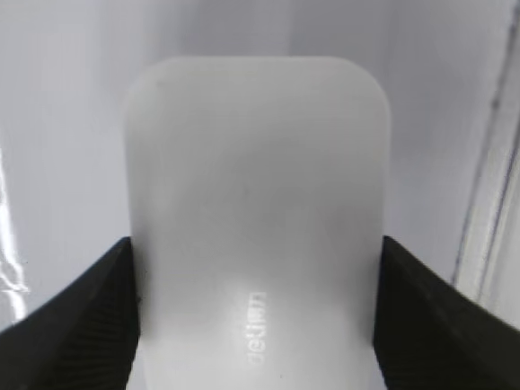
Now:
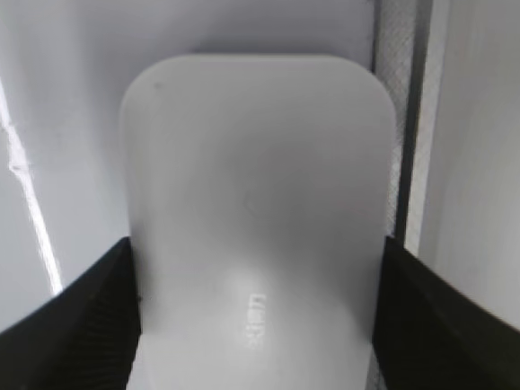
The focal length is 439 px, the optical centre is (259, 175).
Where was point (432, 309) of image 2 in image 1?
on the gripper
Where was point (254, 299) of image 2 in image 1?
moved
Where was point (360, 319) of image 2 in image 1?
moved
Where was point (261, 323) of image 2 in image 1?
moved
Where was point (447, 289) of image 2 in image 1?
on the gripper
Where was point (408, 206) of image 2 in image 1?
[491, 247]
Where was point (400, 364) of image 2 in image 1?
on the gripper
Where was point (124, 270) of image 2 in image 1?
on the gripper
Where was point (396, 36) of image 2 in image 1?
[493, 132]
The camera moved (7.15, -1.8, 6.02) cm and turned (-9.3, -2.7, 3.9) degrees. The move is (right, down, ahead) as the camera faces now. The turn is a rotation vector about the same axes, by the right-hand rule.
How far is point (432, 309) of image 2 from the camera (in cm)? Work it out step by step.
Match in image 1: it moves with the camera, so can't triangulate
Depth by eye ≈ 8.2 cm
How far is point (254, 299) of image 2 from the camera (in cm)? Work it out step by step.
Match in image 1: it moved, so can't triangulate
Depth by eye ≈ 11.6 cm
